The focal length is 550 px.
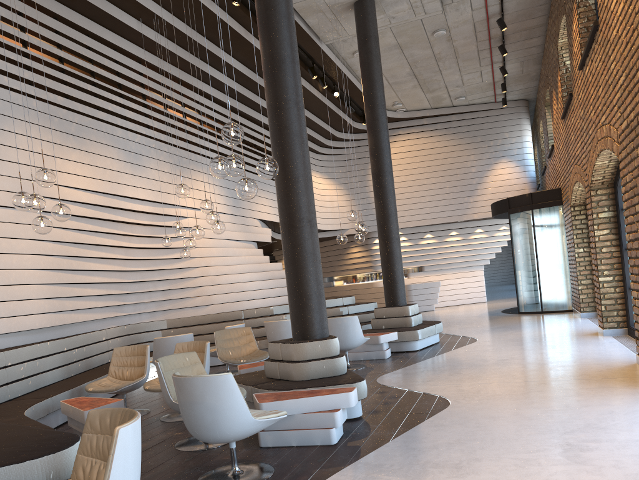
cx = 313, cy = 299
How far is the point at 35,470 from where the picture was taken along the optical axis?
8.90 ft

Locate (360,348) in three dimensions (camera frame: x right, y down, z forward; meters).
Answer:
(0.74, 0.76, 8.54)

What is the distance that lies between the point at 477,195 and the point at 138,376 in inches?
528

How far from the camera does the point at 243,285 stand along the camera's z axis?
35.3 ft

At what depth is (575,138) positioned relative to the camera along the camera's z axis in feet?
30.0

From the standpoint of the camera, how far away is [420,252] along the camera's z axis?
59.6ft

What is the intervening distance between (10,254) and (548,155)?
12.5 m

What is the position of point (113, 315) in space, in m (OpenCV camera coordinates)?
(-3.23, 0.25, 8.90)

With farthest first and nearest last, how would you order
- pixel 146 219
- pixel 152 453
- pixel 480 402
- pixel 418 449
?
1. pixel 146 219
2. pixel 480 402
3. pixel 152 453
4. pixel 418 449

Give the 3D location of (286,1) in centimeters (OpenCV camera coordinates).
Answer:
(-26, -290, 537)

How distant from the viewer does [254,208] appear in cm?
1250

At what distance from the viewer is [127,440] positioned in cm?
229

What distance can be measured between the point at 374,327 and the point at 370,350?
1.17m

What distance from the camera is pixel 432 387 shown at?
5957 mm

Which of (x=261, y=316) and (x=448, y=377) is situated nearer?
(x=448, y=377)

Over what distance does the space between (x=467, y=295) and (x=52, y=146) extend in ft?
47.8

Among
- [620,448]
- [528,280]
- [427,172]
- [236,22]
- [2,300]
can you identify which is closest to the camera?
[620,448]

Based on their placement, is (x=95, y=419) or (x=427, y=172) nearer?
(x=95, y=419)

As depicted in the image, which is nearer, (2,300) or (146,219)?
(2,300)

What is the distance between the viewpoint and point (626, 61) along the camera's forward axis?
5.16m

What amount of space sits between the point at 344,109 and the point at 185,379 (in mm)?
13171

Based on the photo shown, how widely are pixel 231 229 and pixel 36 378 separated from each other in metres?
5.72

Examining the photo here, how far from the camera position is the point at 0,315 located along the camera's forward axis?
611 centimetres
